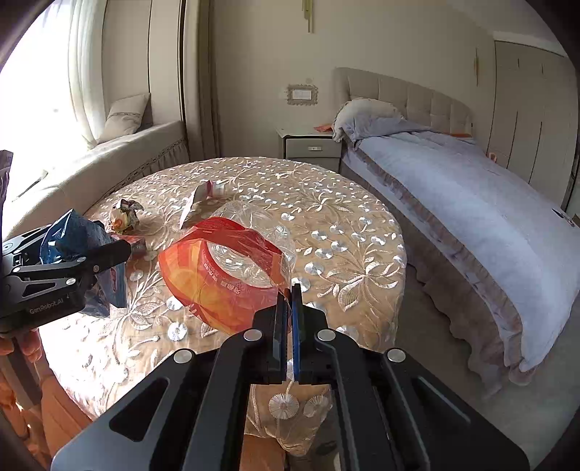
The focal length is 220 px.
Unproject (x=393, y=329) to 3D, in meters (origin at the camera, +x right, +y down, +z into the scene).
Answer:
(0.121, 0.106, 0.224)

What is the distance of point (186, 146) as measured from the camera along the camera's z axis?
1.402 metres

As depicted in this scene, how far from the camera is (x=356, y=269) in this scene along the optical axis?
0.281 metres

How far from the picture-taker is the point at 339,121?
1493 mm

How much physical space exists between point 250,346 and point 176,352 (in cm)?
2.8

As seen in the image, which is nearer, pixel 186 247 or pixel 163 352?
pixel 186 247

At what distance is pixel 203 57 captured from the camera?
1132 mm

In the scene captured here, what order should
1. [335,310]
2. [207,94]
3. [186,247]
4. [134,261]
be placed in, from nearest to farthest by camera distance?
[186,247]
[335,310]
[134,261]
[207,94]

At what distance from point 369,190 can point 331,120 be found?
941 mm

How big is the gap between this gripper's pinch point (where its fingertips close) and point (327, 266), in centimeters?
16.5

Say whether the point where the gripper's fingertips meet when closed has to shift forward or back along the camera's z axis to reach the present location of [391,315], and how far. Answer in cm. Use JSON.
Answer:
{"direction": "forward", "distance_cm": 9.0}

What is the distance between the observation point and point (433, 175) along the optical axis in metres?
0.815

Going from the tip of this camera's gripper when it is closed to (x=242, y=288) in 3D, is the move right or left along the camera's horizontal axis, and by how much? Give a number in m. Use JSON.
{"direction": "left", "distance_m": 0.025}

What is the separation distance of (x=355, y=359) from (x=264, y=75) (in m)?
2.055

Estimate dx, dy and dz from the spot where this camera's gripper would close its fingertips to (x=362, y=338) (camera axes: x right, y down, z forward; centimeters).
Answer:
(7.2, 6.3, 6.7)

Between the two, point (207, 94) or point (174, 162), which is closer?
point (174, 162)

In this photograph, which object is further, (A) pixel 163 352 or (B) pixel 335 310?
(B) pixel 335 310

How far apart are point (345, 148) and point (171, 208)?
1511 millimetres

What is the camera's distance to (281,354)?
0.074 meters

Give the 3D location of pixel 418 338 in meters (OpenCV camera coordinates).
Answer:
(0.507, 0.394, 0.699)

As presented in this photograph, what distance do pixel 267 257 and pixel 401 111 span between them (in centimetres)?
229.0

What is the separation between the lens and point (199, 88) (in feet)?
3.878

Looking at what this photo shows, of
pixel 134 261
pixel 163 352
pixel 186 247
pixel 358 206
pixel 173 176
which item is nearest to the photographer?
pixel 186 247

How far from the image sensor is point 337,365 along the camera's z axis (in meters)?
0.063

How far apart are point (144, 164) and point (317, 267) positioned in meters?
0.950

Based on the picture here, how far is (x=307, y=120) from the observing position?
71.33 inches

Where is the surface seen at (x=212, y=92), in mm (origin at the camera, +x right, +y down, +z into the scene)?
(-630, -1206, 1479)
